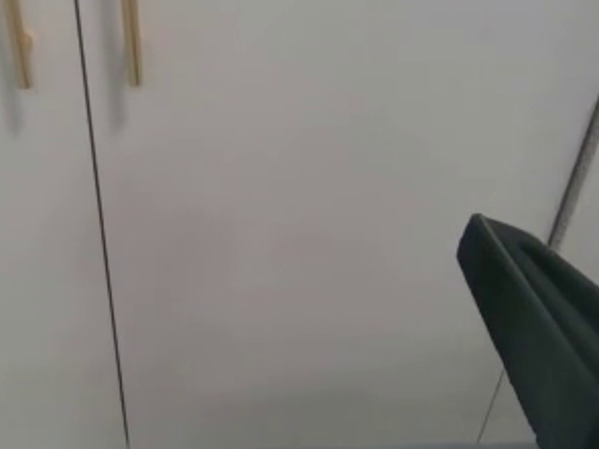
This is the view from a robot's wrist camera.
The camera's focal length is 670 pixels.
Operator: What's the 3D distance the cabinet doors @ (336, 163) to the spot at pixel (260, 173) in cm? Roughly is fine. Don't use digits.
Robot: six centimetres
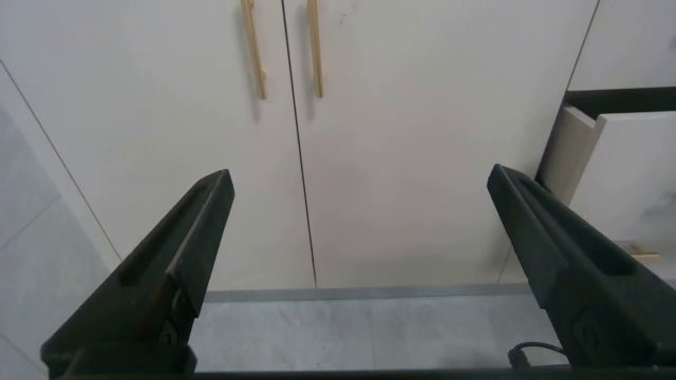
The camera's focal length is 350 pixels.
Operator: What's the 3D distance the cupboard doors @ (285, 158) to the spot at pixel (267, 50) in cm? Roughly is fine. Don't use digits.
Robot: seventeen centimetres
